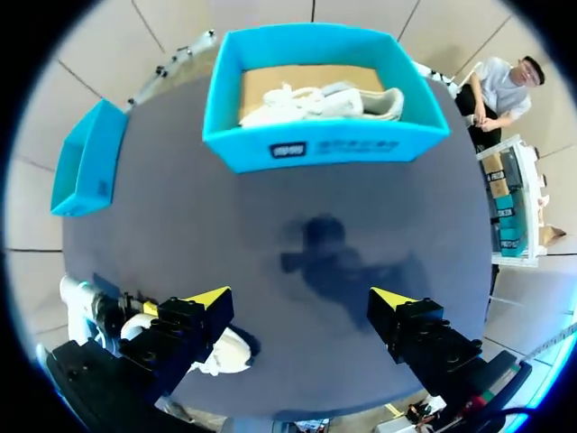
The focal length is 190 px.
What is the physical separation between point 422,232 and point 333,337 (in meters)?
0.283

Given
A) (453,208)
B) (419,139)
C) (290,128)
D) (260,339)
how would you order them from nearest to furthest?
(290,128) → (419,139) → (260,339) → (453,208)

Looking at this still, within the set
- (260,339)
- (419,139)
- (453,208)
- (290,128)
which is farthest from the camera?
(453,208)

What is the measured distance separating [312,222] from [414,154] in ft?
0.803

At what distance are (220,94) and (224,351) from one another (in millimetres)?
428

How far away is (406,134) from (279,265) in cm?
30.3

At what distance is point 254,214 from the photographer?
1.100 ft

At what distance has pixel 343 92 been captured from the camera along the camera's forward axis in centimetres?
24.7

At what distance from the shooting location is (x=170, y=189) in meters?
0.334

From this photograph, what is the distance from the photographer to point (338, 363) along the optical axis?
0.316 metres

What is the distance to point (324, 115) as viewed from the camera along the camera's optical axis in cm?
25.1

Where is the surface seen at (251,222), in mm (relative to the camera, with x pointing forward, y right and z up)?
(334, -89, -1)

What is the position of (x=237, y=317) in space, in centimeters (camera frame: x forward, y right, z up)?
(31.9, -12.3, -18.4)

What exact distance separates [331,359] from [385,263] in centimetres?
22.9

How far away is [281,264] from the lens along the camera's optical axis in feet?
1.083

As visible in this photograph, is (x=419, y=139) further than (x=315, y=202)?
No

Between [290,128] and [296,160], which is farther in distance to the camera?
[296,160]

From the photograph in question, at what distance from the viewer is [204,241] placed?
329 mm

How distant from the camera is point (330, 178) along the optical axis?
0.344 m

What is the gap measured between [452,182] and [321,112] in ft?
1.203

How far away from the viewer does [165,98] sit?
353 mm

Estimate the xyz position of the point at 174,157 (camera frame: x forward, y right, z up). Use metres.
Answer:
(0.340, -0.285, 0.145)

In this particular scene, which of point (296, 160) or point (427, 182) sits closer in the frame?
point (296, 160)
